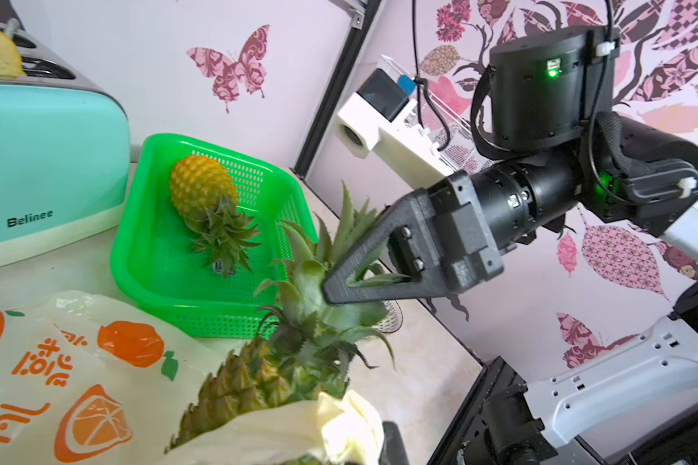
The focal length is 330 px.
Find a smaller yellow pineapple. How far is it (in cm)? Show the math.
Location: (200, 183)
Endpoints: (186, 157), (237, 264)
Apparent size = sqrt((237 - 186)^2 + (264 - 157)^2) = 119 px
True size ≈ 19.9 cm
Depth = focal length * true size / apparent size = 330 * 19.9 / 119 = 55.2 cm
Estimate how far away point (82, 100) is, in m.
0.366
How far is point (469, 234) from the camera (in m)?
0.200
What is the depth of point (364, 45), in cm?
84.0
